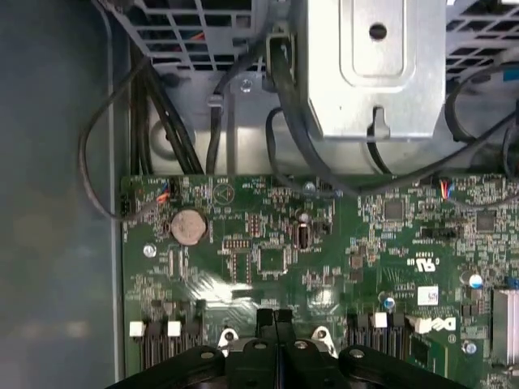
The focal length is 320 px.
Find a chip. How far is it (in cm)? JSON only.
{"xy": [393, 207], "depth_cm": 19.4}
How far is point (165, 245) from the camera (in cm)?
19.0
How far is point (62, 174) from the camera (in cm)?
13.3
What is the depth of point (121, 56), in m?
0.18
